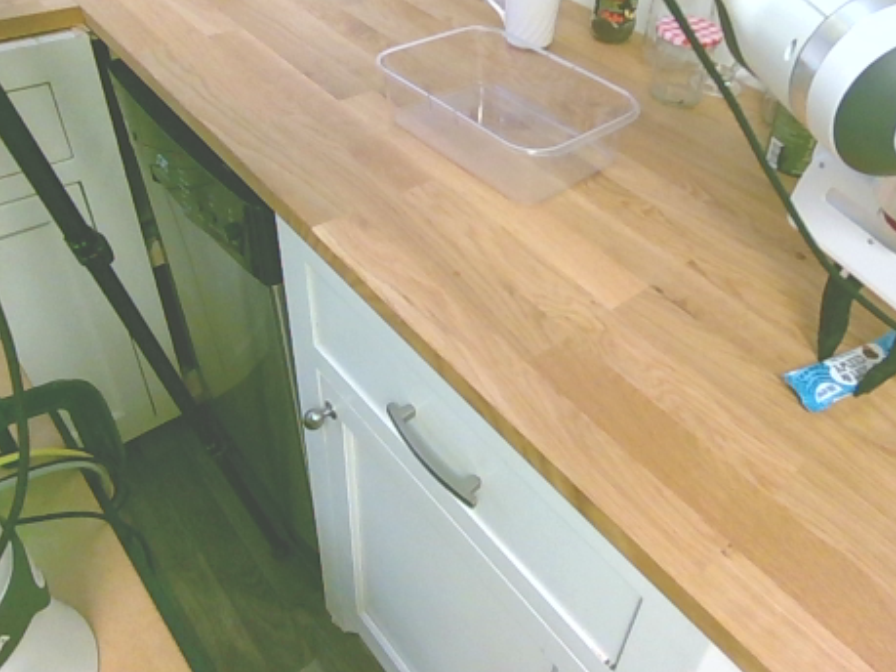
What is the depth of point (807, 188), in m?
0.585
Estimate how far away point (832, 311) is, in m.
0.603
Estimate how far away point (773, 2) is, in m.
0.448
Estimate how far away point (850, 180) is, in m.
0.547
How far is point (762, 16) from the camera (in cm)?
45.5
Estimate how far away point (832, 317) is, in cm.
60.4
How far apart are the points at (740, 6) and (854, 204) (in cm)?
18.2
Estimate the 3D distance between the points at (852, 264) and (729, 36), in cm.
20.1
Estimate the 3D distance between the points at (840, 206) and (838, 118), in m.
0.185
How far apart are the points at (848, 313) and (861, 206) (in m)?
0.101
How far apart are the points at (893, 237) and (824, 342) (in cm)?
12.4
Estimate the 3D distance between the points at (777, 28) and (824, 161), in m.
0.158
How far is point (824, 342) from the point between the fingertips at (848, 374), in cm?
3.2
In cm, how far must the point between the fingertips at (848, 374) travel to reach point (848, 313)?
5.4
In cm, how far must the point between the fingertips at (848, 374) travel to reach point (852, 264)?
10.8
